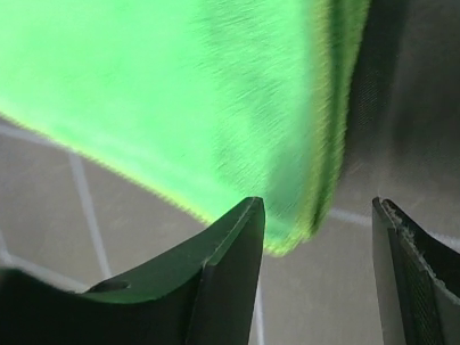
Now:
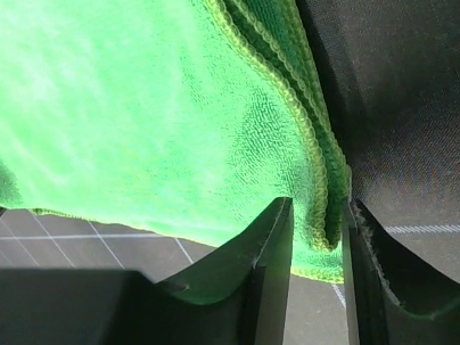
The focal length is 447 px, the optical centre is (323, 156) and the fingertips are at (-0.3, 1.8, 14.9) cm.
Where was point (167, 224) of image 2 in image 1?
[81, 135]
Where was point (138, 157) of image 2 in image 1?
[93, 56]
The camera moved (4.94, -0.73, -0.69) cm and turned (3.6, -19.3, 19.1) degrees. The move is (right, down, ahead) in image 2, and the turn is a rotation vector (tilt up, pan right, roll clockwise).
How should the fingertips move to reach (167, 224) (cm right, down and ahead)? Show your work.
In image 1: (81, 135)
Lens distortion: small
With the camera's turn undone = (81, 135) rotated by (-3.6, 19.3, -19.1) degrees = (258, 212)
Disparity in x = 258 - 167 = 91 px
Pixels from centre = 258 - 323 = -65 px
Depth = (focal length * move right - pixels from centre * move ahead) / disparity = (447 * 4.94 - (-65) * (-0.69)) / 91 = (2208.18 - 44.85) / 91 = 2163.33 / 91 = 23.8 cm
Right of the camera = (x - centre x) * depth / focal length = (167 - 323) * 23.8 / 447 = -8.3 cm
Down from the camera = (y - centre y) * depth / focal length = (224 - 156) * 23.8 / 447 = 3.6 cm
Offset = (right, down, depth) - fingertips = (-8.3, 3.6, 23.8) - (-0.3, 1.8, 14.9) = (-8.0, 1.8, 8.9) cm
Is that point where the fingertips would close? no
